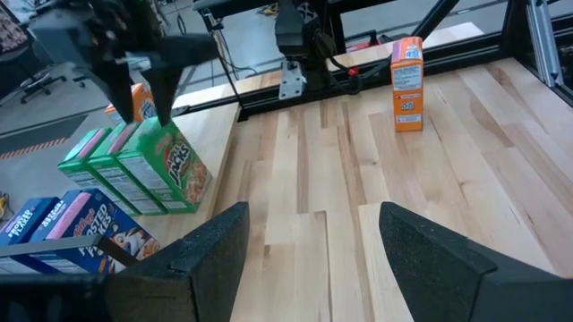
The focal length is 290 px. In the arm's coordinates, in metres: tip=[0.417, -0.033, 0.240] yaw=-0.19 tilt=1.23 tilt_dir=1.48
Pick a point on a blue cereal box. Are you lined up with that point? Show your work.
Blue cereal box: at (24, 222)
Where the gripper would land, going straight down: below the picture
Error right in the picture ≈ -0.312 m
Error up in the picture ≈ 0.115 m
Picture right, in the arm's axes = (cos(yaw), sin(yaw)) = (cos(-0.19), sin(-0.19)) = (0.982, -0.189)
Picture up, in the arm's axes = (-sin(yaw), cos(yaw)) = (0.189, 0.982)
Move = error right × picture right + error up × picture up = -0.312 × (0.982, -0.189) + 0.115 × (0.189, 0.982) = (-0.285, 0.172) m
Target = tip + move = (0.417, -0.033) + (-0.285, 0.172) = (0.132, 0.139) m
Distance to move = √((-0.285)² + 0.172²) = 0.333 m
Lined up (within 0.02 m)? 0.333 ≥ 0.02, so no
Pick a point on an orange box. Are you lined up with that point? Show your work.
Orange box: at (406, 67)
Where the gripper would land, going straight down: below the picture
Error right in the picture ≈ 0.127 m
Error up in the picture ≈ 0.316 m
Picture right, in the arm's axes = (cos(yaw), sin(yaw)) = (cos(-0.19), sin(-0.19)) = (0.982, -0.189)
Picture up, in the arm's axes = (-sin(yaw), cos(yaw)) = (0.189, 0.982)
Move = error right × picture right + error up × picture up = 0.127 × (0.982, -0.189) + 0.316 × (0.189, 0.982) = (0.184, 0.286) m
Target = tip + move = (0.417, -0.033) + (0.184, 0.286) = (0.601, 0.253) m
Distance to move = √(0.184² + 0.286²) = 0.340 m
Lined up (within 0.02 m)? 0.340 ≥ 0.02, so no
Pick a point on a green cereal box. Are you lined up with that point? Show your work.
Green cereal box: at (159, 159)
Where the gripper would land, going straight down: below the picture
Error right in the picture ≈ -0.204 m
Error up in the picture ≈ 0.206 m
Picture right, in the arm's axes = (cos(yaw), sin(yaw)) = (cos(-0.19), sin(-0.19)) = (0.982, -0.189)
Picture up, in the arm's axes = (-sin(yaw), cos(yaw)) = (0.189, 0.982)
Move = error right × picture right + error up × picture up = -0.204 × (0.982, -0.189) + 0.206 × (0.189, 0.982) = (-0.161, 0.241) m
Target = tip + move = (0.417, -0.033) + (-0.161, 0.241) = (0.256, 0.208) m
Distance to move = √((-0.161)² + 0.241²) = 0.290 m
Lined up (within 0.02 m)? 0.290 ≥ 0.02, so no
